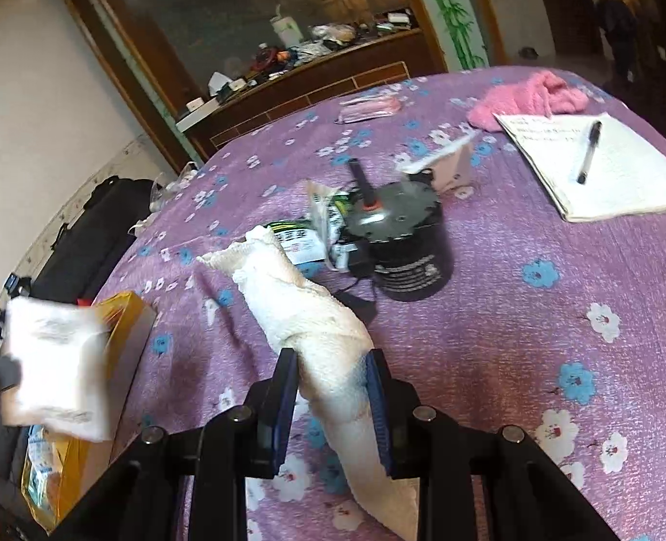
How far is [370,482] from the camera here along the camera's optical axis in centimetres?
9.8

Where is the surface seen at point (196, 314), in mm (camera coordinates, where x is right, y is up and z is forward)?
(-131, -41, 264)

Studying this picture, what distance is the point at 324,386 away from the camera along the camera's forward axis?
112mm

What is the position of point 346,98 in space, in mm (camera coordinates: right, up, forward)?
(28, 345, 528)

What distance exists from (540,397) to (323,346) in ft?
0.36

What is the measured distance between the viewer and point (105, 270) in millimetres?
1047

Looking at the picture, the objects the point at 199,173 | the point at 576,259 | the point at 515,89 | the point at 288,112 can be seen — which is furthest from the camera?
the point at 288,112

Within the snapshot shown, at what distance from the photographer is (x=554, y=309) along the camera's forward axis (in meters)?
0.13

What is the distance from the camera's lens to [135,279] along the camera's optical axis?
372 mm

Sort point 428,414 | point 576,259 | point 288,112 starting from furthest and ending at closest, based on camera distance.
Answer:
point 288,112
point 576,259
point 428,414

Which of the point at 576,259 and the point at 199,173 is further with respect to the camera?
the point at 199,173

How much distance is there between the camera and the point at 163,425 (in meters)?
0.19

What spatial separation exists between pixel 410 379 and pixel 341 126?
42.9 cm

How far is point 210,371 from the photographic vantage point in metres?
0.21

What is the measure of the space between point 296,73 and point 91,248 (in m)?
1.16

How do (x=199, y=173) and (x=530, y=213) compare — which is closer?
(x=530, y=213)

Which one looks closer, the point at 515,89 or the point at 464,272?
the point at 464,272

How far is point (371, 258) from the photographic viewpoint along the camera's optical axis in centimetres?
16.6

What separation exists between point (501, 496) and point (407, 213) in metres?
0.14

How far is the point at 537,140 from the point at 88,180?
6.062ft

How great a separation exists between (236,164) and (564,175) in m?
0.55

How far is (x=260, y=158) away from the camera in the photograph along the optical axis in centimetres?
51.1

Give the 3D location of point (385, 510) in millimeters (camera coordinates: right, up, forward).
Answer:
(21, -95, 89)
